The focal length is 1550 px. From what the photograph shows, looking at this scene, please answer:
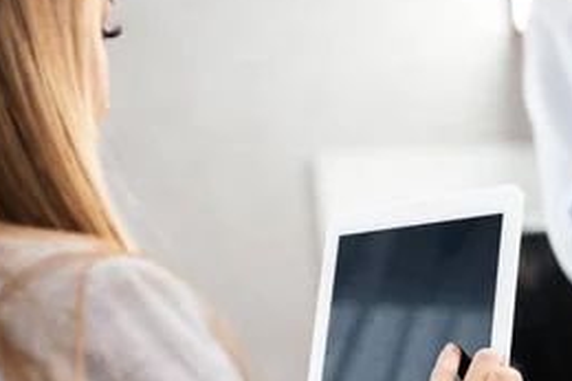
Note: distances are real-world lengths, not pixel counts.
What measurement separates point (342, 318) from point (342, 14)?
10.4 feet

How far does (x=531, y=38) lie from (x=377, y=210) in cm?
70

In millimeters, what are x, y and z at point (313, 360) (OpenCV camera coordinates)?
(19, 117, 1071)

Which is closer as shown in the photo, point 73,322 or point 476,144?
point 73,322

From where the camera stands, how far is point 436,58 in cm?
435

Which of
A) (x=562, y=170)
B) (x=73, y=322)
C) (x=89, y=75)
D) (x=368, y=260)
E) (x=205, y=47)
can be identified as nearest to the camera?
(x=73, y=322)

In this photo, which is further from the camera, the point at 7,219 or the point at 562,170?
the point at 562,170

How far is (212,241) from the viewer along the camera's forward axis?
3.97 metres

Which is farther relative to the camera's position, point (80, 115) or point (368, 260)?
point (368, 260)

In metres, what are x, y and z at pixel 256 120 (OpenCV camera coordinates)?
(-0.08, -0.18, 4.06)

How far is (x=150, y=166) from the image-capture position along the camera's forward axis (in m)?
3.93

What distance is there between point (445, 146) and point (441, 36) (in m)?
0.31

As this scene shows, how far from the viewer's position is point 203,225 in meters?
3.97

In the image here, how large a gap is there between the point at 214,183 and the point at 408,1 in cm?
80

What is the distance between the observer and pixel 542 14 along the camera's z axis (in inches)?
68.5

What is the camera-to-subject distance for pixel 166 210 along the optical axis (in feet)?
12.9

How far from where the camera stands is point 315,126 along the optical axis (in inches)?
162

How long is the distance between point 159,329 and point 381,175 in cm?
348

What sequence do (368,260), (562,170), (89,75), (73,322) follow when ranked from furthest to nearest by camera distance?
1. (562,170)
2. (368,260)
3. (89,75)
4. (73,322)

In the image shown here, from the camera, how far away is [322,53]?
4162 mm

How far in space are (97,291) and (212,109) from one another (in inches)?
132

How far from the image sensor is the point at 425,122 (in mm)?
4302

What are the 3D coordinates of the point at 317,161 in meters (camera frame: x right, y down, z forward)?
(0.08, -0.08, 4.09)
